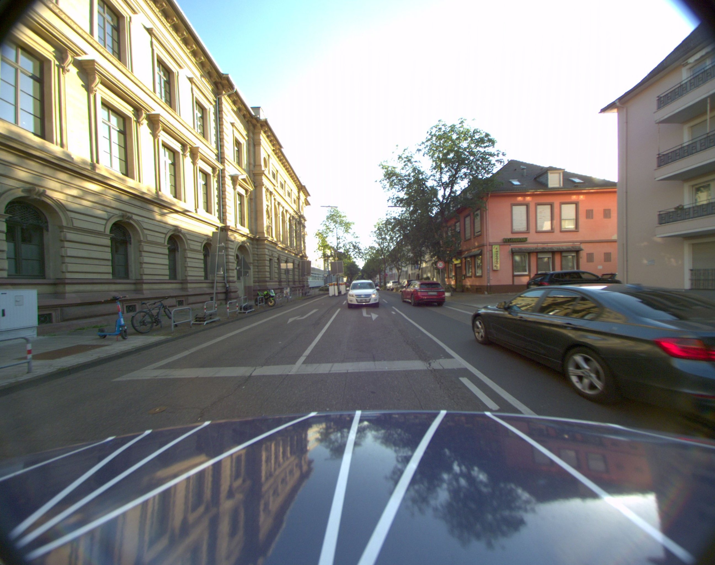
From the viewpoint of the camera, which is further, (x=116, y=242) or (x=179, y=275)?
(x=179, y=275)

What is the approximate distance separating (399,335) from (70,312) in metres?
11.2

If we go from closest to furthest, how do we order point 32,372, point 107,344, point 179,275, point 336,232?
point 32,372, point 107,344, point 179,275, point 336,232

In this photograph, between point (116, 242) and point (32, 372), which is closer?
point (32, 372)

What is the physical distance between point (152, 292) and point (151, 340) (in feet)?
19.8

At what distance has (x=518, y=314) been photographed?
15.1ft

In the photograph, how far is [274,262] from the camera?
1012 inches

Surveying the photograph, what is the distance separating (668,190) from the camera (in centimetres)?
1224

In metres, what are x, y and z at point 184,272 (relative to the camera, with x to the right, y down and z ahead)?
(-10.12, -0.73, 14.56)

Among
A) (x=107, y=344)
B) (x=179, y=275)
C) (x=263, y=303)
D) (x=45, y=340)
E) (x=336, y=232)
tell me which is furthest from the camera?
(x=336, y=232)

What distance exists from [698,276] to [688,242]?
5.28ft

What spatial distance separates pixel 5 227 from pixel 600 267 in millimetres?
33312

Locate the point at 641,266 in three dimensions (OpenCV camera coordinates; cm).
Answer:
(1519, -98, 1349)

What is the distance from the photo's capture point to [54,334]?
8.08m

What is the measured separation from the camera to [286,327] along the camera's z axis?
979 centimetres

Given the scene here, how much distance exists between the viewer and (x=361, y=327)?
904 cm

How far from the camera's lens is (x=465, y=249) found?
24545 mm

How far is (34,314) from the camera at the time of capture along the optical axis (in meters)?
7.26

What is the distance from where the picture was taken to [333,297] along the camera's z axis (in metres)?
26.6

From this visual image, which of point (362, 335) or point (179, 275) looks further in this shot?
point (179, 275)

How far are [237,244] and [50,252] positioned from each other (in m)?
11.7

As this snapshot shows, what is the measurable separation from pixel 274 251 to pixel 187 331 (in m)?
17.5

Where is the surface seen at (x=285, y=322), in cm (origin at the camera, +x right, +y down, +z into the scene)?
(-317, 162, 1089)
